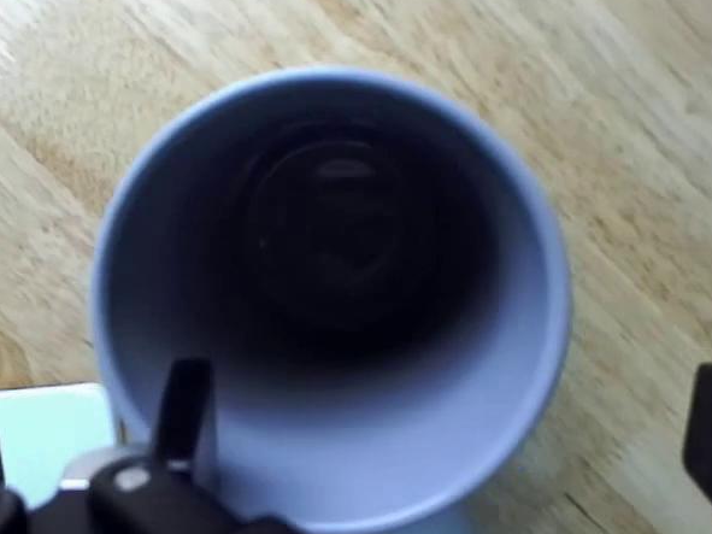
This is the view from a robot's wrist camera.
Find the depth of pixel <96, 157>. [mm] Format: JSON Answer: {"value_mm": 279}
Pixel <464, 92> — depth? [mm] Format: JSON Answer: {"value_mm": 275}
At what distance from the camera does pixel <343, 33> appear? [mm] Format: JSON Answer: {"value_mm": 272}
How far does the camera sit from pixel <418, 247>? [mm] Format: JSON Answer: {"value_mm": 268}
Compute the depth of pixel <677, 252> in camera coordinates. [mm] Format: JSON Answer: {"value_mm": 282}
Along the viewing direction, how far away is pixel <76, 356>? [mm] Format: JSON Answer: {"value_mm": 290}
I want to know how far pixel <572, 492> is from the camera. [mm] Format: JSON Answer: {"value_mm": 295}
